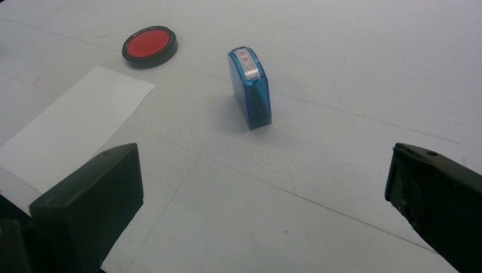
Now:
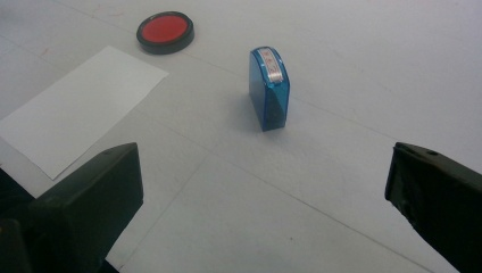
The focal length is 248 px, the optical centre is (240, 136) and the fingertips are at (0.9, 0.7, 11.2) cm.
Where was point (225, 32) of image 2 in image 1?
[207, 39]
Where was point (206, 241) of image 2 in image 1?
[202, 243]
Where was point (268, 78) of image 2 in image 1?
[245, 76]
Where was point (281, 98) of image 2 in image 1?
[263, 95]
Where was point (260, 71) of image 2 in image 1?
[238, 70]
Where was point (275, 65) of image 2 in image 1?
[251, 63]
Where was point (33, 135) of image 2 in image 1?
[30, 160]
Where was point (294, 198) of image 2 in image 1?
[286, 191]
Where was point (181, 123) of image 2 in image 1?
[170, 131]
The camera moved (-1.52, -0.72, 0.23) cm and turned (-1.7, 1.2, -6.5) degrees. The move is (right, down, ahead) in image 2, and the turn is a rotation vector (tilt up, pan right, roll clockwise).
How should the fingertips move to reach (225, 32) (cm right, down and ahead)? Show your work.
In image 1: (207, 39)
Lens distortion: small
Corrected for the turn = (207, 39) rotated by (1.7, -1.2, 6.5) degrees = (213, 27)
Parallax in x = 213 - 225 = -12 px
Pixels from centre = 213 - 240 = -27 px
Depth = (focal length * move right - pixels from centre * move ahead) / parallax = (248 * (-1.52) - (-27) * 0.23) / (-12) = (-376.96 - (-6.21)) / (-12) = -370.75 / (-12) = 30.9 cm
Right of the camera = (x - centre x) * depth / focal length = (225 - 240) * 30.9 / 248 = -1.9 cm
Down from the camera = (y - centre y) * depth / focal length = (32 - 136) * 30.9 / 248 = -13.0 cm
From the fingertips = (right, down, depth) - fingertips = (-1.9, -13.0, 30.9) - (0.9, 0.7, 11.2) = (-2.8, -13.7, 19.7) cm
Would the fingertips close on that exact spot? no
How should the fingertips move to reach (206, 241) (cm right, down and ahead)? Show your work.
In image 1: (202, 243)
Lens distortion: small
Corrected for the turn = (202, 243) rotated by (1.7, -1.2, 6.5) degrees = (186, 230)
Parallax in x = 186 - 206 = -20 px
Pixels from centre = 186 - 240 = -54 px
Depth = (focal length * move right - pixels from centre * move ahead) / parallax = (248 * (-1.52) - (-54) * 0.23) / (-20) = (-376.96 - (-12.42)) / (-20) = -364.54 / (-20) = 18.2 cm
Right of the camera = (x - centre x) * depth / focal length = (206 - 240) * 18.2 / 248 = -2.5 cm
Down from the camera = (y - centre y) * depth / focal length = (241 - 136) * 18.2 / 248 = 7.7 cm
From the fingertips = (right, down, depth) - fingertips = (-2.5, 7.7, 18.2) - (0.9, 0.7, 11.2) = (-3.4, 7.0, 7.0) cm
Would the fingertips close on that exact spot? no
